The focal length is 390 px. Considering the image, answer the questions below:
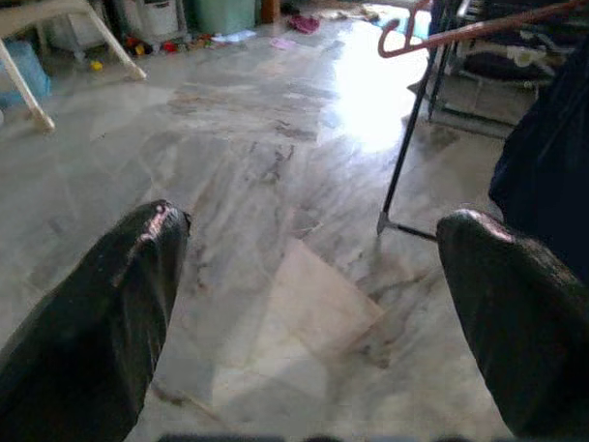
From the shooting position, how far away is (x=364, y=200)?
1.239 m

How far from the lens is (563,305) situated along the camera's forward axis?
0.207 feet

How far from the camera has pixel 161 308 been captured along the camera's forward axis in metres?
0.084

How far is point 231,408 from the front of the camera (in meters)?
0.784

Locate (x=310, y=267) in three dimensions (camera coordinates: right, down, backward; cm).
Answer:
(4.3, 12.2, -103.8)

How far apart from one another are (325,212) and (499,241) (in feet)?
3.668

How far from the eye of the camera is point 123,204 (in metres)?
1.173

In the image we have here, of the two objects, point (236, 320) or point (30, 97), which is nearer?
point (236, 320)

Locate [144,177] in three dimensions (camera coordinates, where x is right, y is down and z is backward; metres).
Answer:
(-0.488, -0.142, -1.268)

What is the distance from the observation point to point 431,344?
901mm

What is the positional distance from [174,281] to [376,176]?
1.287 meters

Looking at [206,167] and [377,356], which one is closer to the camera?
[377,356]

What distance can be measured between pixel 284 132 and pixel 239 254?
0.623 meters

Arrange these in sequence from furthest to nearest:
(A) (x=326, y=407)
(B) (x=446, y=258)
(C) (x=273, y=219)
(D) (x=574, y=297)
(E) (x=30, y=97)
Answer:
(E) (x=30, y=97)
(C) (x=273, y=219)
(A) (x=326, y=407)
(B) (x=446, y=258)
(D) (x=574, y=297)

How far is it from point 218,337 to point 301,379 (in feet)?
0.679

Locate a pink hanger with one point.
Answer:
(463, 28)

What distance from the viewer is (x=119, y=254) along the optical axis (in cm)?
6.9

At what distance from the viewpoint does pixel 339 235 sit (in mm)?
1128
